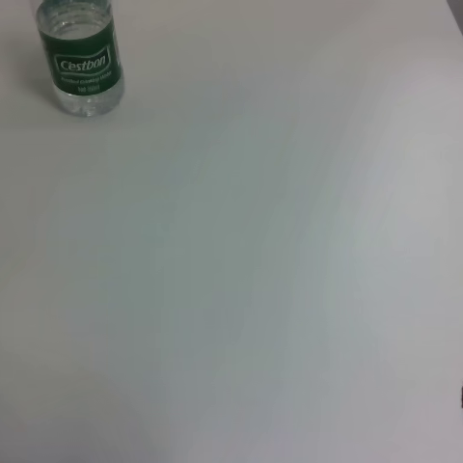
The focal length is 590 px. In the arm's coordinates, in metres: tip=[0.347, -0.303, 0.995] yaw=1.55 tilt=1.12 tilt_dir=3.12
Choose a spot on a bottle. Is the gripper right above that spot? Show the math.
Bottle: pixel (80, 59)
Spot straight below the gripper: below the image
Offset right in the image: about -0.091 m
Offset up in the image: about 0.329 m
Image right, in the arm's axes = (cos(yaw), sin(yaw)) = (cos(1.55), sin(1.55)) = (0.021, 1.000)
Image up, in the arm's axes = (-sin(yaw), cos(yaw)) = (-1.000, 0.021)
Move = offset right * image right + offset up * image up = -0.091 * (0.021, 1.000) + 0.329 * (-1.000, 0.021) = (-0.331, -0.084) m
Goal = tip + move = (0.347, -0.303) + (-0.331, -0.084) = (0.016, -0.387) m
Length of the move = sqrt((-0.331)^2 + (-0.084)^2) = 0.341 m
Lined up (within 0.02 m)? 0.341 >= 0.02, so no
